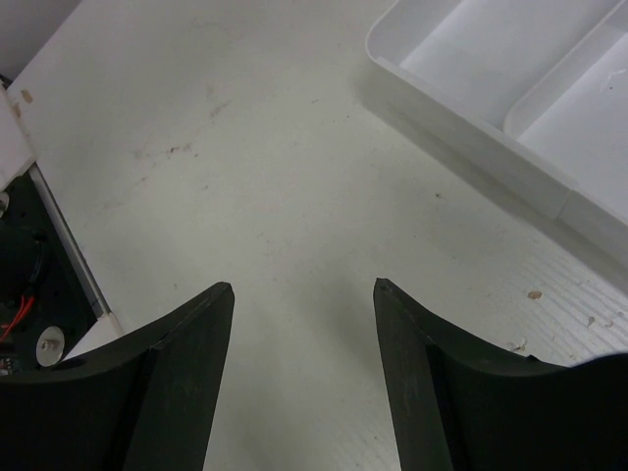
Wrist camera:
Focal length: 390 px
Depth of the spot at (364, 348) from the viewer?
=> 209 millimetres.
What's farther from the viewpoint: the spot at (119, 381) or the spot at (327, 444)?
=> The spot at (327, 444).
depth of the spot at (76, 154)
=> 356 millimetres.
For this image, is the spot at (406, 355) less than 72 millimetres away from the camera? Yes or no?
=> No.
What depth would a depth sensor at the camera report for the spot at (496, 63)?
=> 221 millimetres.
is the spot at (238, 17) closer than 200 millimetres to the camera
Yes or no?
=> No.
